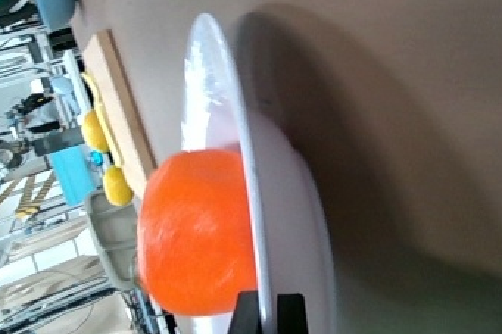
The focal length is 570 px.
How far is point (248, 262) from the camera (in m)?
0.19
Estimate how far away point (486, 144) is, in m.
0.13
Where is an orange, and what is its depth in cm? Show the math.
Location: (196, 265)
Endpoints: (183, 152), (201, 315)
Apparent span = √((201 - 183)² + (315 - 152)²) = 164 px
Actual span ≈ 6.1 cm
Depth = focal length × actual span / apparent span = 570 × 6.1 / 164 = 21.2 cm
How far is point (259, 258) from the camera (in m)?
0.15
